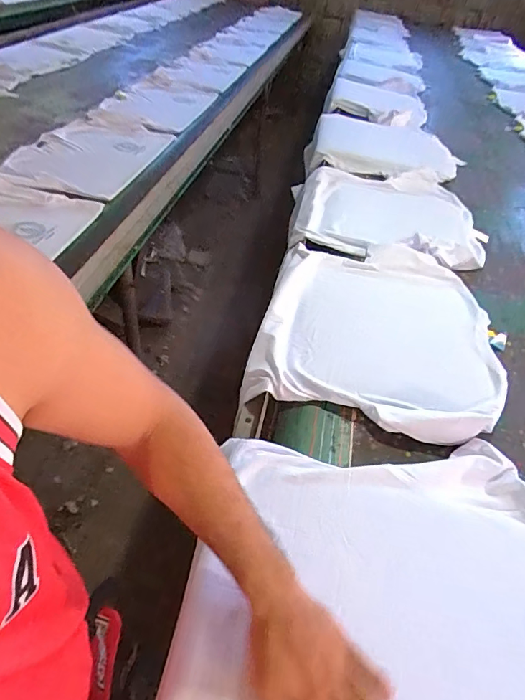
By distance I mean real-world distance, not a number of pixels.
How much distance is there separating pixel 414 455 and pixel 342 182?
97.7 cm

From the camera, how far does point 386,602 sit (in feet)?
1.74

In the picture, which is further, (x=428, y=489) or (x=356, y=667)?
(x=428, y=489)

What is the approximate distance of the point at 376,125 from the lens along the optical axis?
178.2 cm

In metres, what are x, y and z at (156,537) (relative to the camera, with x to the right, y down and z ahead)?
(-0.347, 0.615, 1.469)

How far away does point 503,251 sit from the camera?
1216mm

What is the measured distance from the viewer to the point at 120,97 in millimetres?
1699

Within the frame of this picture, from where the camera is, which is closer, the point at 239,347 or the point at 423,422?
the point at 423,422

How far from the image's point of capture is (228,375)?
2075 millimetres

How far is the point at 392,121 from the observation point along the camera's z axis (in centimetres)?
182.0

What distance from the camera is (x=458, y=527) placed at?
0.61 metres

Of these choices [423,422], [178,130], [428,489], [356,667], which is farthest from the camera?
[178,130]

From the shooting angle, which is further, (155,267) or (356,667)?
(155,267)

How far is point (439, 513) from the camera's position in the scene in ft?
2.04

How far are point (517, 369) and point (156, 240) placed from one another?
76.29 inches

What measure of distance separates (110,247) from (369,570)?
0.91 meters

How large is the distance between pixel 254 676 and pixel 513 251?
119.5 cm

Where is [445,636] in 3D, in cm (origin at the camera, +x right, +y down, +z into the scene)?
(21.0, 32.8, 51.3)

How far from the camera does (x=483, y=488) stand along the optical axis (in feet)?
2.18

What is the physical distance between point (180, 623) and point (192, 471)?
7.32 inches

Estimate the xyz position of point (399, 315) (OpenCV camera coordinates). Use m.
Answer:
(0.293, -0.073, 0.960)

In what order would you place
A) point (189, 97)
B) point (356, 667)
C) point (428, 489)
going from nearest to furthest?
point (356, 667)
point (428, 489)
point (189, 97)

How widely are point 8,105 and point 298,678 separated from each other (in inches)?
71.98
